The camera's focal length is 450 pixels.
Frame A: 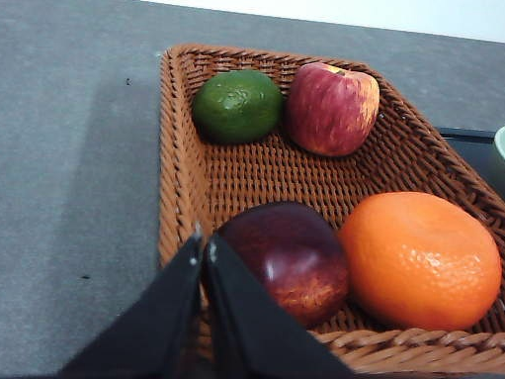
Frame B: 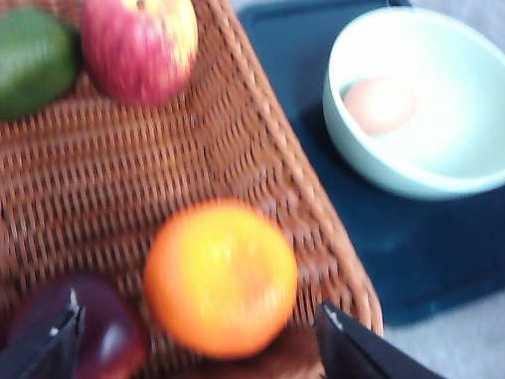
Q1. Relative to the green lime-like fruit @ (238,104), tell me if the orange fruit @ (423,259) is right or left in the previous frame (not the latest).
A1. right

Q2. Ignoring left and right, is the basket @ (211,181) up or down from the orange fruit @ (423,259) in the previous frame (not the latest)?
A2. up

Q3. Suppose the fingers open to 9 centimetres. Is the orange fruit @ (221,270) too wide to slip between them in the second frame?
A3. no

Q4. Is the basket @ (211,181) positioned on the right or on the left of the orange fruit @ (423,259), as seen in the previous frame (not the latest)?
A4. left

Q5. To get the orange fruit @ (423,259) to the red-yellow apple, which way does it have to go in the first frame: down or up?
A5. up

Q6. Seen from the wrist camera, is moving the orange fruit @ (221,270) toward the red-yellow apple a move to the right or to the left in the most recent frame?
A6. left

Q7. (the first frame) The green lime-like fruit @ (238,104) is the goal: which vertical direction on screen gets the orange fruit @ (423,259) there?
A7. up

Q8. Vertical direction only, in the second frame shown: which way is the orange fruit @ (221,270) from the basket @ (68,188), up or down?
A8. down

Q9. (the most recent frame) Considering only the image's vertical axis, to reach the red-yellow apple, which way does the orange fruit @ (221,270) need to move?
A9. up

